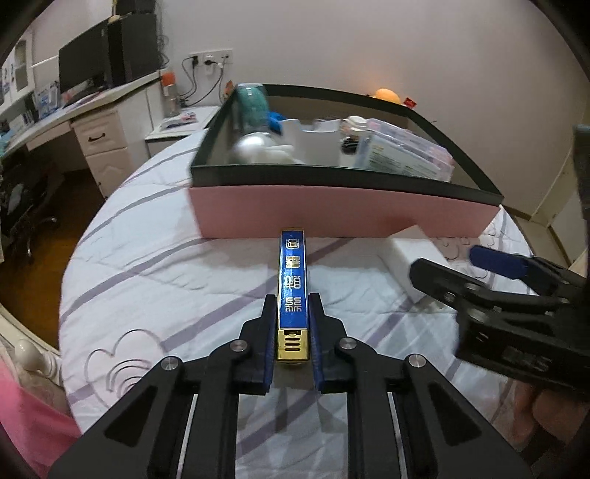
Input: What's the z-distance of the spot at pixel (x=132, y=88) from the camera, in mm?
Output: approximately 615 millimeters
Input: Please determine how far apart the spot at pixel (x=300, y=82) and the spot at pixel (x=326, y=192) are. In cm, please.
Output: approximately 119.1 centimeters
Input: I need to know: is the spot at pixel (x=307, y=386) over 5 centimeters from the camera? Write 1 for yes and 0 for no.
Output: 1
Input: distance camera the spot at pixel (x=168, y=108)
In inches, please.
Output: approximately 36.9 inches
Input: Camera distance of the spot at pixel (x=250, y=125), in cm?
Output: approximately 23.0 centimeters
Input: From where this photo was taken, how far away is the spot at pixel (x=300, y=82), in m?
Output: approximately 0.992 meters
